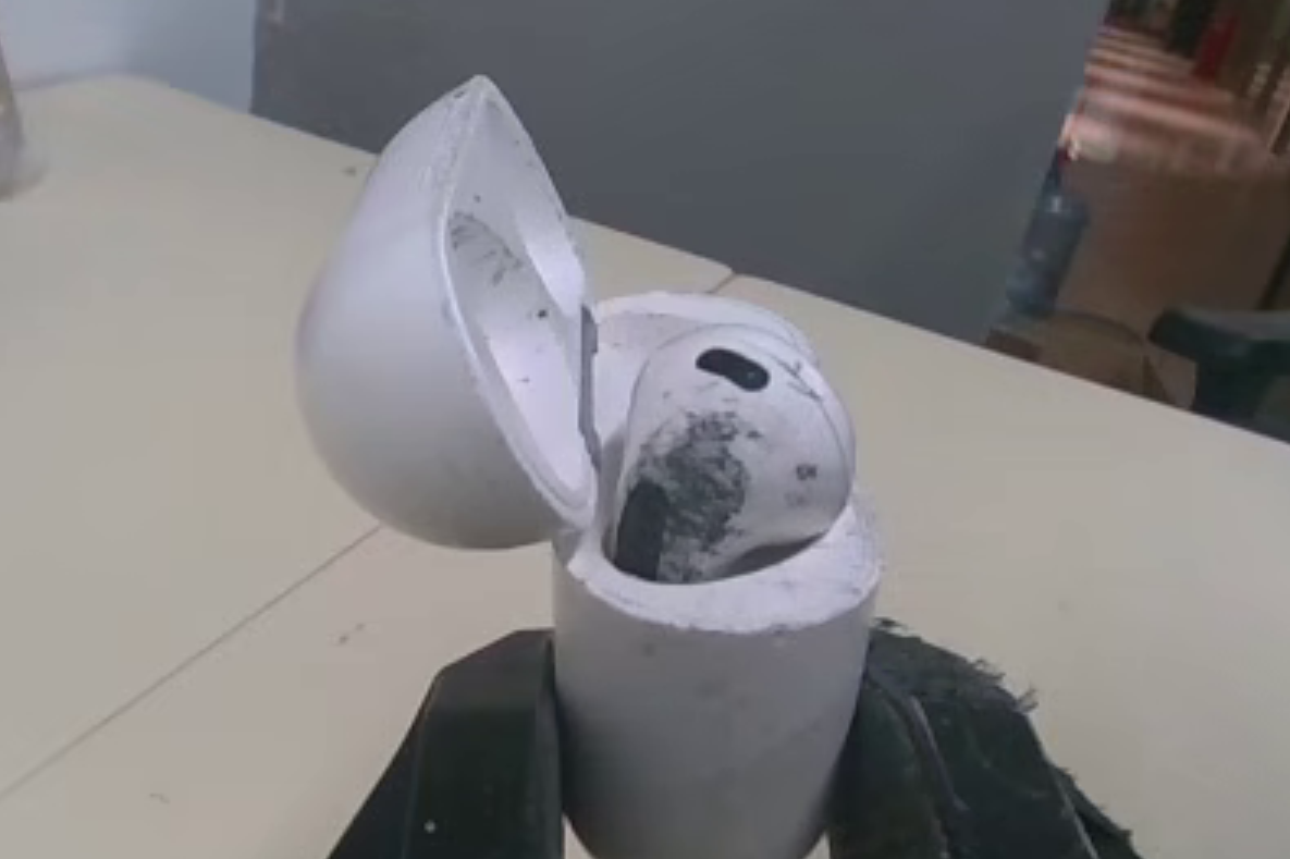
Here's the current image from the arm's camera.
> Compared with 0.031 m, is the lid wider?
no
> Moving the lid horizontally to reach the earbud: right or left?
right
